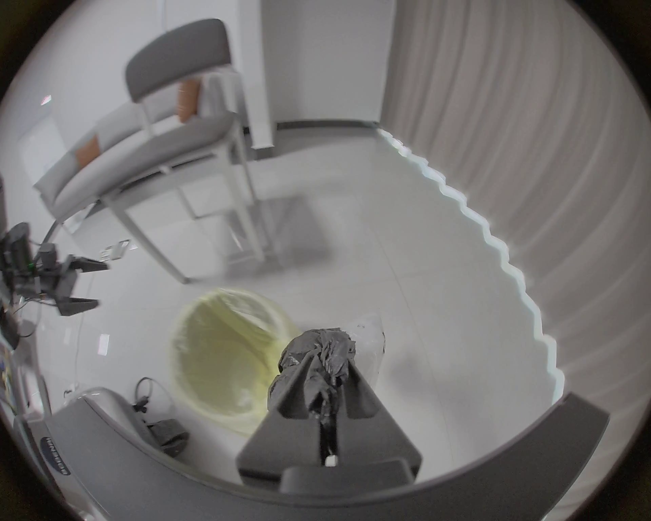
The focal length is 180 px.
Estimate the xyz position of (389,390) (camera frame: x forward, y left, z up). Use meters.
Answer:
(0.404, -0.177, -0.357)

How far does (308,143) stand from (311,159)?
13.67 inches

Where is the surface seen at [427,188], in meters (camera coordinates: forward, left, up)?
(0.989, -0.654, 0.468)

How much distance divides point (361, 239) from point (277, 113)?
5.365 feet

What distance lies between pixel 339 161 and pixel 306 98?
0.929 metres

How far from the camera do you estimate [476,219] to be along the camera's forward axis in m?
0.838

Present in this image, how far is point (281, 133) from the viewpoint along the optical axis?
1454 millimetres

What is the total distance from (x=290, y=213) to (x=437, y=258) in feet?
2.199

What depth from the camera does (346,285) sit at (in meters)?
0.587

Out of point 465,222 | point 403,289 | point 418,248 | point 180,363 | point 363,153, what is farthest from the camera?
point 363,153

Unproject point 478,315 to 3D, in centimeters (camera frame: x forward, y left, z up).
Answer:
(52.3, -58.6, -20.9)

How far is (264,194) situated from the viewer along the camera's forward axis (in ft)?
2.832

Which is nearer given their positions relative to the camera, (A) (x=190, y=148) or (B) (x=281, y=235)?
(A) (x=190, y=148)

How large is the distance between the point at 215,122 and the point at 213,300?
0.416 meters

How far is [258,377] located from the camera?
30.8cm

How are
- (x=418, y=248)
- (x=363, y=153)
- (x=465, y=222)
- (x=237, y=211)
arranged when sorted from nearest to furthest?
(x=237, y=211) → (x=418, y=248) → (x=465, y=222) → (x=363, y=153)

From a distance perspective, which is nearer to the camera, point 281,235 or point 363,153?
point 281,235

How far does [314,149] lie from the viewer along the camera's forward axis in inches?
48.29

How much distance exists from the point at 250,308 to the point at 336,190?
77.4cm

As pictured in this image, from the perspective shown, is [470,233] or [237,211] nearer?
[237,211]

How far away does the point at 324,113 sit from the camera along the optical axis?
1.456m

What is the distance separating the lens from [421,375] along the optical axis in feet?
1.386

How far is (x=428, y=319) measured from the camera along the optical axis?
20.54 inches
